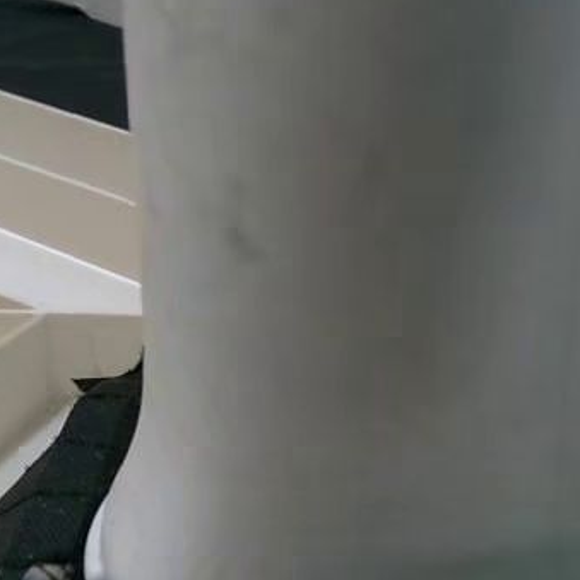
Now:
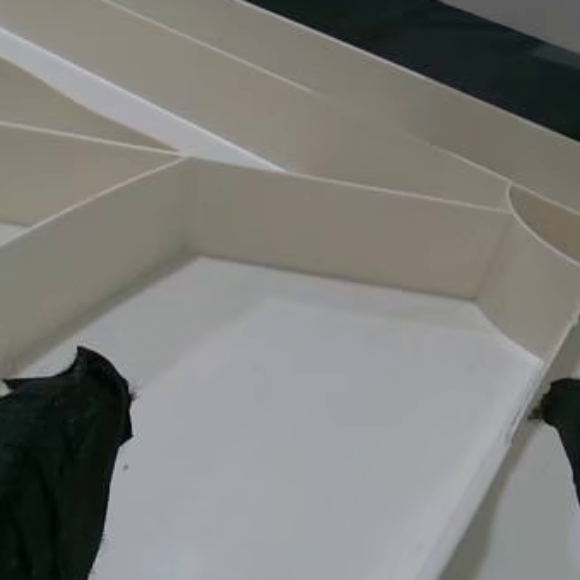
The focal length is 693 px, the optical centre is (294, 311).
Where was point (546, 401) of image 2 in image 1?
on the gripper
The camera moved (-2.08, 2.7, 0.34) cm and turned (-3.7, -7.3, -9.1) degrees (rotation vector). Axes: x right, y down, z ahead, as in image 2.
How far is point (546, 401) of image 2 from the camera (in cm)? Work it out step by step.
Match in image 1: it moves with the camera, so can't triangulate
Estimated depth ≈ 10.7 cm
